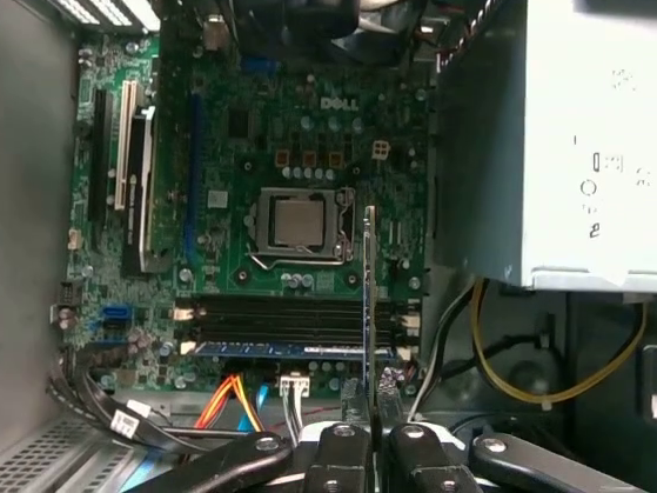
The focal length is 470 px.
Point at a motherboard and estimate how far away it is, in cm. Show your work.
Position in the image: (228, 170)
Edges: (72, 196), (426, 229)
Apparent size = √((426 - 72)² + (229 - 196)²) = 356 px
Real size ≈ 24.5 cm
Depth = focal length · real size / apparent size = 470 · 24.5 / 356 = 32.3 cm
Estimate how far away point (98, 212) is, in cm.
30.9
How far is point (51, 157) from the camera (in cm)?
29.9
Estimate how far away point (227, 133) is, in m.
0.32
